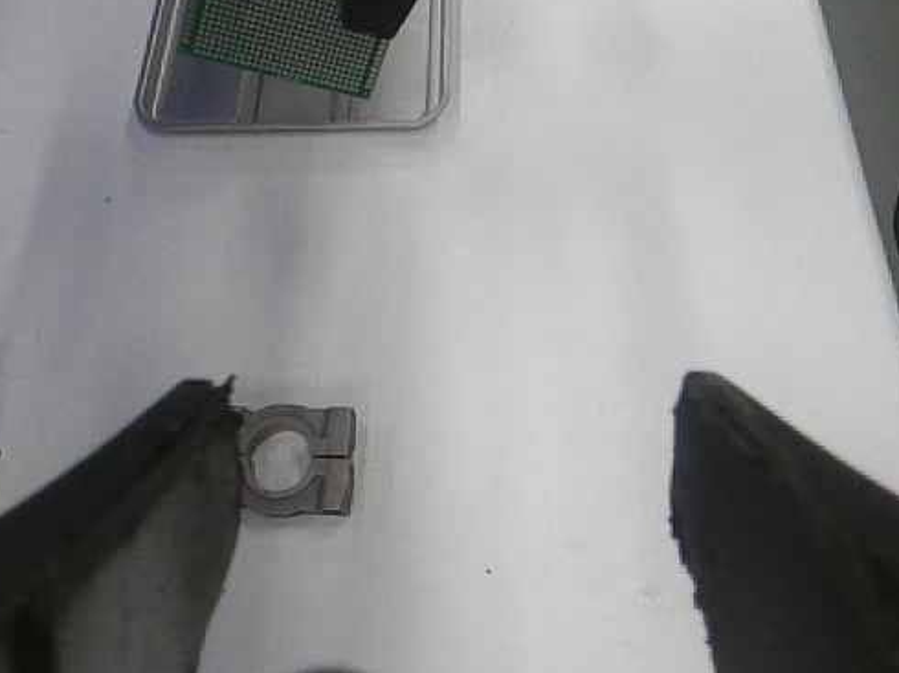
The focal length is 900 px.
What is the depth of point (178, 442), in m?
0.096
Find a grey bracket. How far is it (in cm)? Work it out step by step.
Position in the image: (323, 490)
Edges: (297, 406), (297, 514)
Span in pixels = 514 - 406 = 108 px
Real span ~ 4.0 cm
Depth = focal length * real span / span in pixels = 900 * 4.0 / 108 = 33.3 cm
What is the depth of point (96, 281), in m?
0.385
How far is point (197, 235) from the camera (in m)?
0.394
